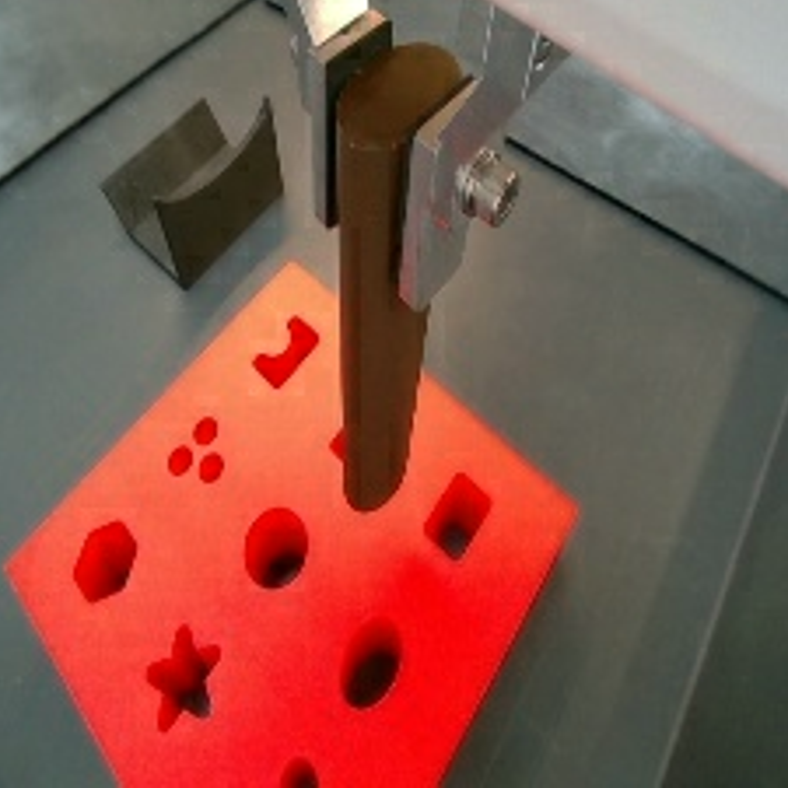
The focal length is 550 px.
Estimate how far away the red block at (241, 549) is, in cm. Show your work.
Physical size ~ 22.8 cm
Endpoints: (120, 444), (458, 738)
Size in pixels = sqrt((458 - 120)**2 + (738 - 444)**2) = 448 px
Depth = focal length * physical size / size in pixels = 550 * 22.8 / 448 = 28.0 cm
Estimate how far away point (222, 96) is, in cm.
58.9
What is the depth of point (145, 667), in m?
0.276
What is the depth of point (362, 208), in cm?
12.7
